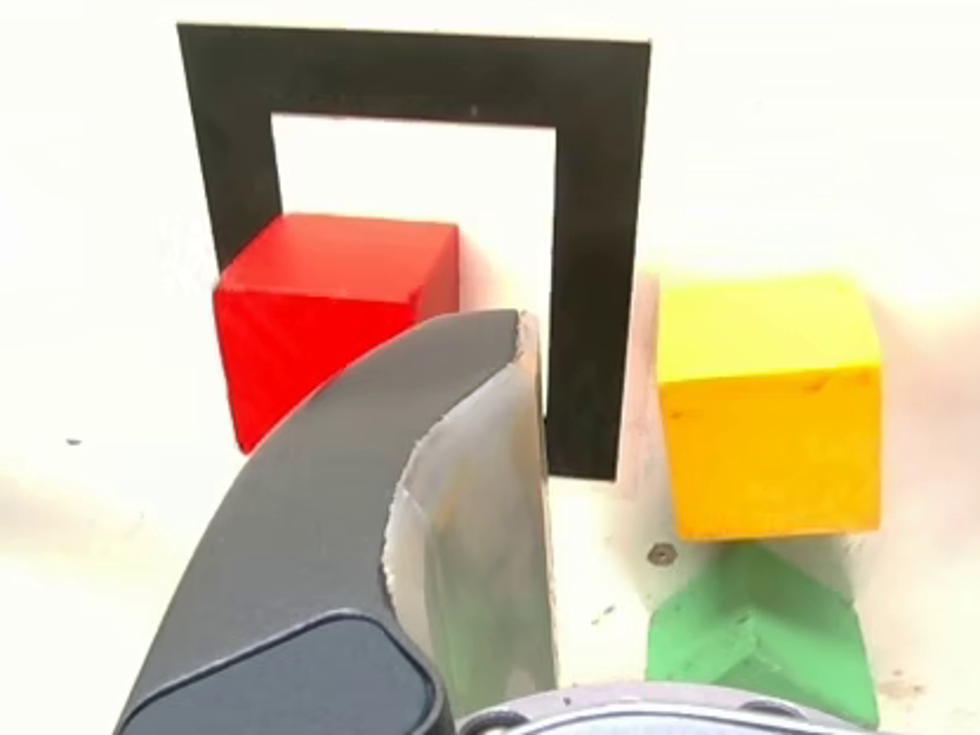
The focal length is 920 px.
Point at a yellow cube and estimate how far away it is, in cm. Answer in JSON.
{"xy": [771, 406], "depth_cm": 17.3}
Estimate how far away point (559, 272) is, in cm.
20.6
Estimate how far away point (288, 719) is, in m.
0.067
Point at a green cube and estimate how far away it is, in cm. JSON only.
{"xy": [762, 632], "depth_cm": 21.1}
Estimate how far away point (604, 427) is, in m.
0.226
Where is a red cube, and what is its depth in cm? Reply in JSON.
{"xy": [335, 312], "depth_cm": 17.2}
